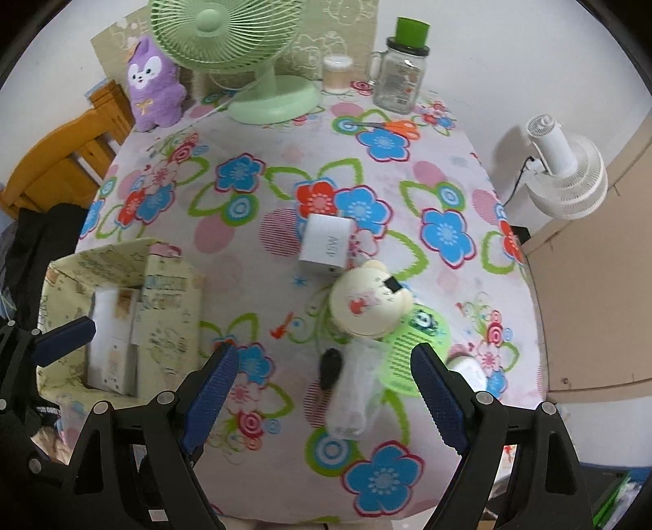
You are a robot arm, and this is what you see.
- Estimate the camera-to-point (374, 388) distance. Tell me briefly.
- The camera sees point (374, 388) at a depth of 19.6 cm.
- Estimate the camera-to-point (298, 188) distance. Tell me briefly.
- The camera sees point (298, 188) at a depth of 30.1 cm.
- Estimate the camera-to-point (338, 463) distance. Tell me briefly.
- The camera sees point (338, 463) at a depth of 19.7 cm.
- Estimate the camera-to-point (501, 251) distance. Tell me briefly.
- The camera sees point (501, 251) at a depth of 27.7 cm.
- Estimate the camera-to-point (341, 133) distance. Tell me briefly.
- The camera sees point (341, 133) at a depth of 34.2 cm.
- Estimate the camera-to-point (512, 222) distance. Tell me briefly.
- The camera sees point (512, 222) at a depth of 100.9 cm.
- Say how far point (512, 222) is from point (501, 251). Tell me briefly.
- Point (501, 251) lies at a distance from point (512, 222) of about 107.3 cm.
